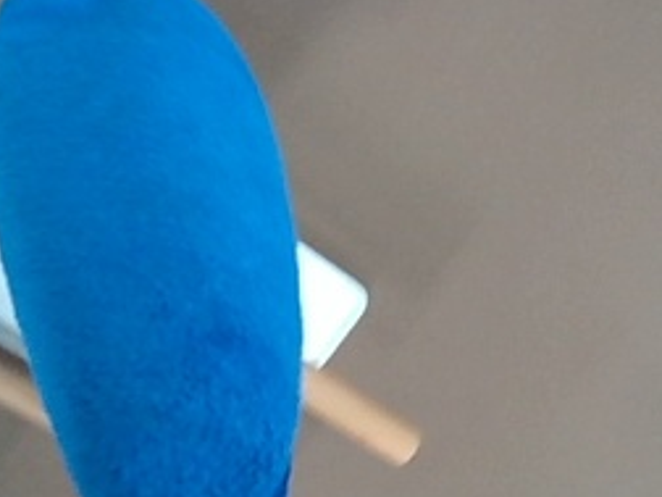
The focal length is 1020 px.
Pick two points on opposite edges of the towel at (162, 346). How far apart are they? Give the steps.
Actual size ~ 4.0 cm
Opposite edges: (39, 379), (298, 311)
Apparent size = sqrt((298 - 39)**2 + (379 - 311)**2) = 268 px
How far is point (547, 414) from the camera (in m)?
0.53
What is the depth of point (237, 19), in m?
0.42
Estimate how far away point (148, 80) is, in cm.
18.7
